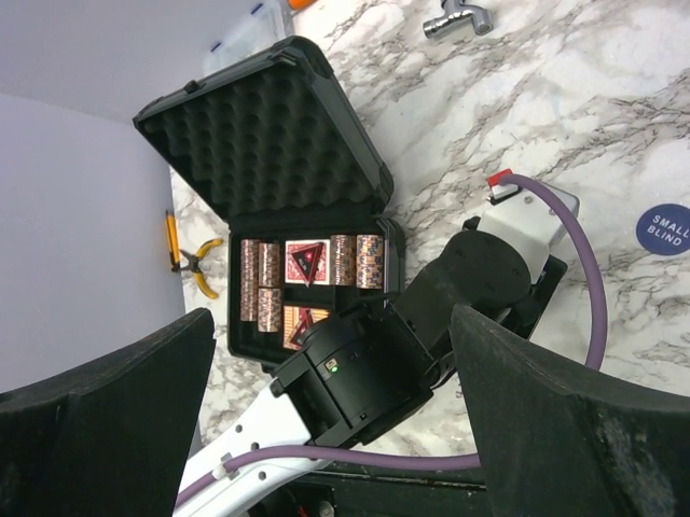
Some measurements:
Which way should I jog the tool to line it up with the blue round token, left or right?
Right.
How far forward of the tool tip is the blue round token, along the tool axis? Report lengths in centimetres.
18.8 cm.
